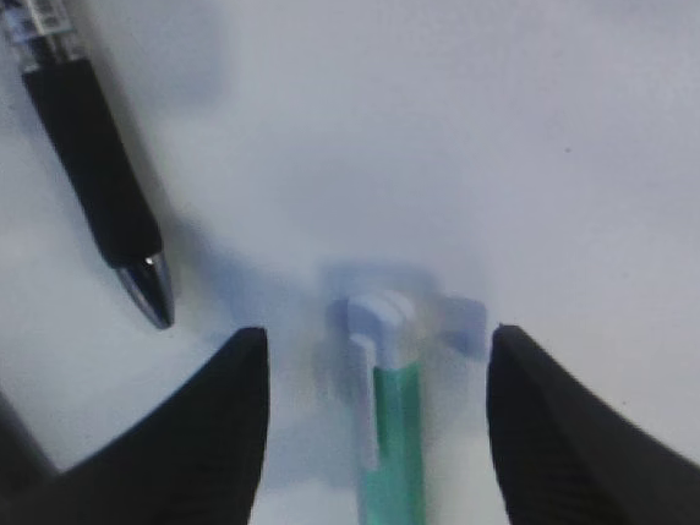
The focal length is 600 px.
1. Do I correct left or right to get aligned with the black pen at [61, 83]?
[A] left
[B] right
[A]
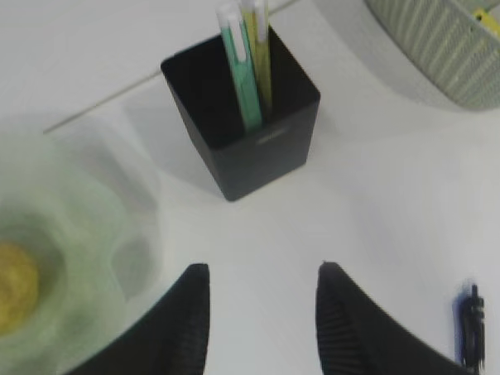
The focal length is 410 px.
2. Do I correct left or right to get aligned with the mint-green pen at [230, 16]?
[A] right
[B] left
[B]
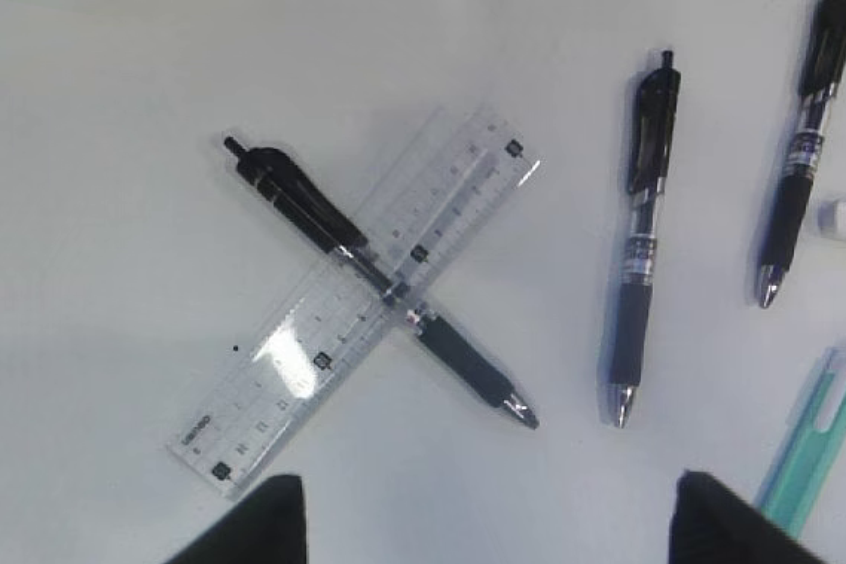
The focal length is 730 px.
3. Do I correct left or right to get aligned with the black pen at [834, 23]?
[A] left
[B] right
[B]
